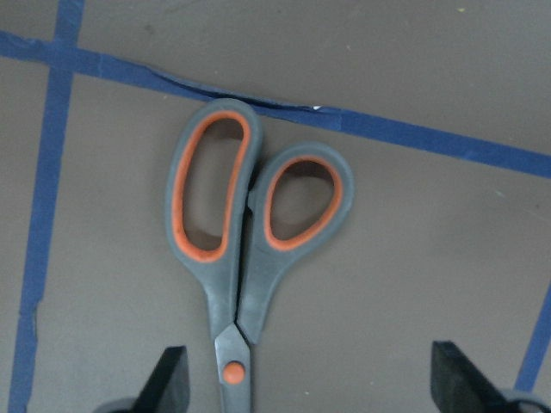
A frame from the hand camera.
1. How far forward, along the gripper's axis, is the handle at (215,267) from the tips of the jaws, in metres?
0.016 metres
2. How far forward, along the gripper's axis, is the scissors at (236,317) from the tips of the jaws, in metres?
0.021 metres
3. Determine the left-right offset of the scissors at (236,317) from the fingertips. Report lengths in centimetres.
3.1 centimetres to the left
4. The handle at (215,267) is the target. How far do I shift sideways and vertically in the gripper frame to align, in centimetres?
3.9 centimetres to the left, 3.1 centimetres up
